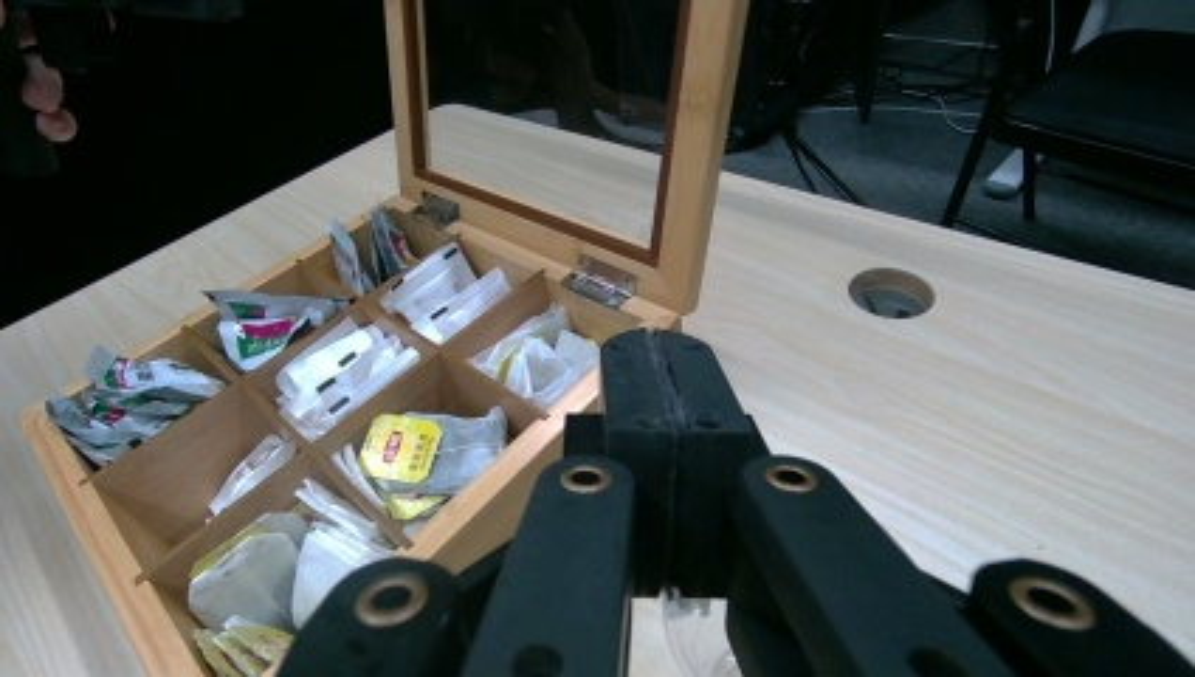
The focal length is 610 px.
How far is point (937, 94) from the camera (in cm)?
193.4
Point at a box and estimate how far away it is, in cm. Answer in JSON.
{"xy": [483, 159], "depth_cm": 35.3}
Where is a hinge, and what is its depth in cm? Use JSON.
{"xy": [604, 283], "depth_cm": 30.8}
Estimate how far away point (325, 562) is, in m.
0.23
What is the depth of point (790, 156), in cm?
176.8
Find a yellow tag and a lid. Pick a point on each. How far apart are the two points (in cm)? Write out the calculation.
Yellow tag: at (401, 444), depth ≈ 26.2 cm
Lid: at (613, 159), depth ≈ 30.2 cm
Gap across the image ≈ 16.2 cm
Depth gap = 30.2 - 26.2 = 4.0 cm
Total distance = √(gap across the image² + depth gap²) = √(16.2² + 4.0²) = 16.7 cm
